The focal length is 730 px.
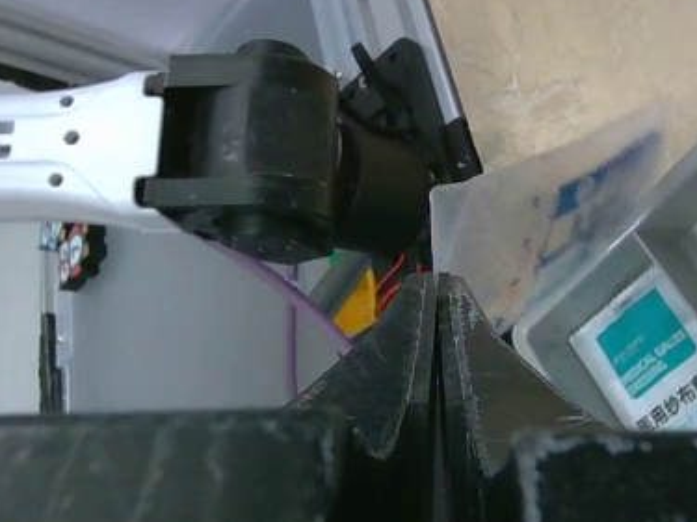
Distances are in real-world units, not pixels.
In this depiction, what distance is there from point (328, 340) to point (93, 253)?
0.360m

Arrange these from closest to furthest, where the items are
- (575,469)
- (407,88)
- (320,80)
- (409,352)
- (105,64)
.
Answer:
(575,469)
(409,352)
(320,80)
(407,88)
(105,64)

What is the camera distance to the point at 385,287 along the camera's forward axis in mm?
413

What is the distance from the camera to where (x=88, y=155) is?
0.308 m

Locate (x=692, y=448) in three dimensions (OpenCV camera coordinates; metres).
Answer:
(0.015, 0.008, 0.032)

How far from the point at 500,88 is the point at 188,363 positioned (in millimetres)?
333

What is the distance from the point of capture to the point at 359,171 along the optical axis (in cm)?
34.4

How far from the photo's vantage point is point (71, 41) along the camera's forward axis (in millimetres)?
626

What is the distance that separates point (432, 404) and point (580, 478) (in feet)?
0.182

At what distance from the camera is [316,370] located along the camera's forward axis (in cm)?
45.5

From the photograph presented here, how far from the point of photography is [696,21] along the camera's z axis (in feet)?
0.954

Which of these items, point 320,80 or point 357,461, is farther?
point 320,80

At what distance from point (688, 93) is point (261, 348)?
1.056 ft

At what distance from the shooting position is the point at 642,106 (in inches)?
12.09

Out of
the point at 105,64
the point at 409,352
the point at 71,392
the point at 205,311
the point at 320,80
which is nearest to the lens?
the point at 409,352

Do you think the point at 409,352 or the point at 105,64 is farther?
the point at 105,64

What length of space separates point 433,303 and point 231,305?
43.5cm

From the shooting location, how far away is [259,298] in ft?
1.697

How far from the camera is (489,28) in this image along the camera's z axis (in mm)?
388

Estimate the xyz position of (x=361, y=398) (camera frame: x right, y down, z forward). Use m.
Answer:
(0.002, 0.016, 0.086)

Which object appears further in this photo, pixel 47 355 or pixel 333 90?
pixel 47 355

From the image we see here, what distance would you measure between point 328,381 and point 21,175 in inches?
10.19

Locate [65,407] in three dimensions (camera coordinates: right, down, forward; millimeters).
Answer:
(-267, 139, 751)
